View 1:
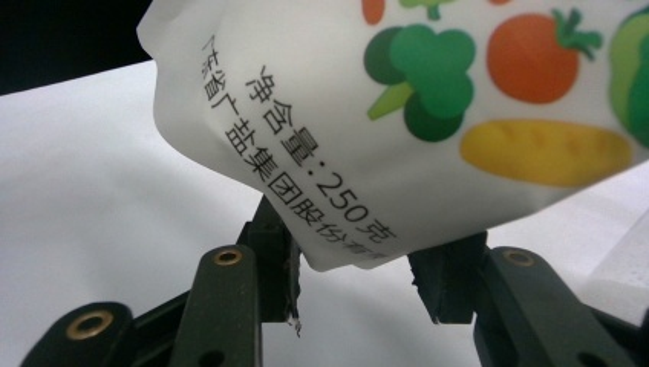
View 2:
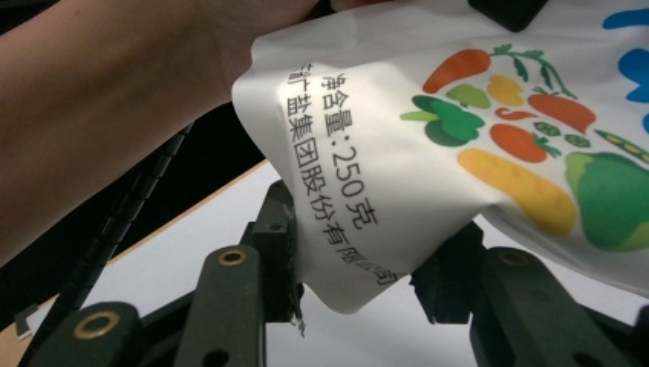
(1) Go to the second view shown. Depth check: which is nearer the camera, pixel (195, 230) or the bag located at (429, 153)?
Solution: The bag located at (429, 153).
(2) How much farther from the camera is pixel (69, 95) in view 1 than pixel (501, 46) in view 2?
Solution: 20.6 centimeters.
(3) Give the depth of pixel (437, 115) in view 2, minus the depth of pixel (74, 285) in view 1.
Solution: -7.2 centimeters.
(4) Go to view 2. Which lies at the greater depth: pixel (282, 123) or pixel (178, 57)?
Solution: Pixel (178, 57).
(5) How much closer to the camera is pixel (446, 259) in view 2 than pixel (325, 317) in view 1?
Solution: 6.0 centimeters.
